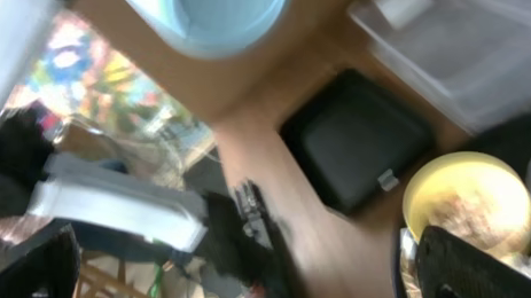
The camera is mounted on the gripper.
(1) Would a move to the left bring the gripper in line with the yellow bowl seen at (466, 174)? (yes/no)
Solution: No.
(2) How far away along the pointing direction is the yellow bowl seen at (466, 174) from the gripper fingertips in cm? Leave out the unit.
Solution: 28.9
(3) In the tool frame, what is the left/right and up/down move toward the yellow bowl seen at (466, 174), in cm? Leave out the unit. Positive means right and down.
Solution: 25.9, 18.0
